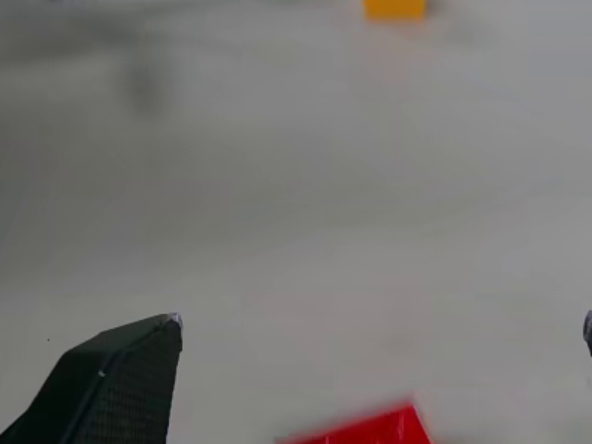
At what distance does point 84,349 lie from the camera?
0.079 metres

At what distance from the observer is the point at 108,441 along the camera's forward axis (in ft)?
0.229

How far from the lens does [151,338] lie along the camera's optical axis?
0.286ft

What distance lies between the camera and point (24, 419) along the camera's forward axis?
0.066m

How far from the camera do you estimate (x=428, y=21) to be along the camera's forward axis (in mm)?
295

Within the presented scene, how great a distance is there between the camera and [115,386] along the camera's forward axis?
73 millimetres

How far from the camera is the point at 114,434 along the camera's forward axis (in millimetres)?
72

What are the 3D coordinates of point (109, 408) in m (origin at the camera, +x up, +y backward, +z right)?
(-0.023, -0.071, -0.022)

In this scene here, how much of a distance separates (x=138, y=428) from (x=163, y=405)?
11 millimetres

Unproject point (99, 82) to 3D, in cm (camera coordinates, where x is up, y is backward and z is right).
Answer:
(6.0, -26.7, -8.5)

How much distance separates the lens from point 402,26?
0.293 metres

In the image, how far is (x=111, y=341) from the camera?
0.083 meters

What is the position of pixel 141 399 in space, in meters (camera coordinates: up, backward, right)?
(-0.025, -0.081, -0.021)
